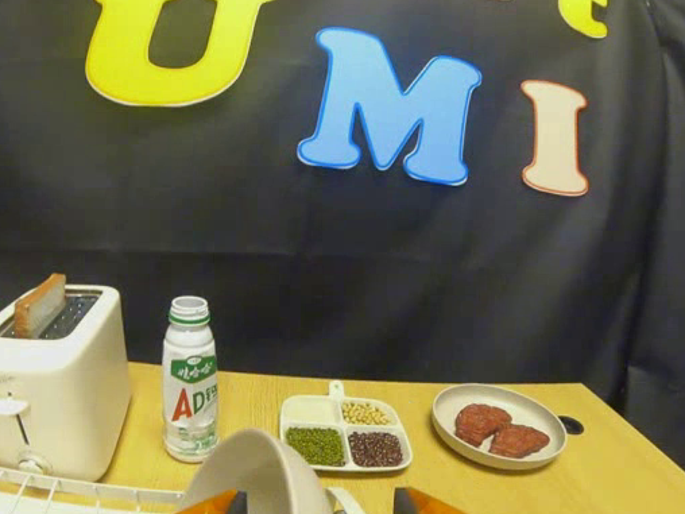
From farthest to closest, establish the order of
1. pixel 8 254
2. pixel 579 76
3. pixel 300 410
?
pixel 579 76 → pixel 8 254 → pixel 300 410

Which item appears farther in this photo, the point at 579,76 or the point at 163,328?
the point at 579,76

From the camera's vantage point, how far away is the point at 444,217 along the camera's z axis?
83.3cm

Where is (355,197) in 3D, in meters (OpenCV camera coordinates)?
(0.023, -0.122, 0.783)

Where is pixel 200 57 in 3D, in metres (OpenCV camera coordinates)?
(-0.236, -0.403, 0.660)

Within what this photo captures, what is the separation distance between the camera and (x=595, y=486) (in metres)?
0.431

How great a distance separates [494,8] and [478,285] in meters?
0.711

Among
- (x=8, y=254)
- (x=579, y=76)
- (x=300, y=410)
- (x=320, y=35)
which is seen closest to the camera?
(x=300, y=410)

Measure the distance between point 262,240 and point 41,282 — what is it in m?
0.409

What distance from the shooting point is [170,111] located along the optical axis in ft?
2.189

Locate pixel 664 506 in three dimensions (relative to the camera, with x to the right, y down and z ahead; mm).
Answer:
(436, 349, 371)

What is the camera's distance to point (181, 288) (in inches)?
28.76

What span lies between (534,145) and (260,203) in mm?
579

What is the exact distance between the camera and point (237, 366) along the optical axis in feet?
2.576

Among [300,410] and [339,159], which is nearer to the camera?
[300,410]

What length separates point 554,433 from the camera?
53.8 centimetres

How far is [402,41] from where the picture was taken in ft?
2.459

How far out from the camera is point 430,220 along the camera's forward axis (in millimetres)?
827

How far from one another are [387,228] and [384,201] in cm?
5.7

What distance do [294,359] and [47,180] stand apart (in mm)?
592

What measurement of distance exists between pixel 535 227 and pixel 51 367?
0.886m

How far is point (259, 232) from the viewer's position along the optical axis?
0.750m
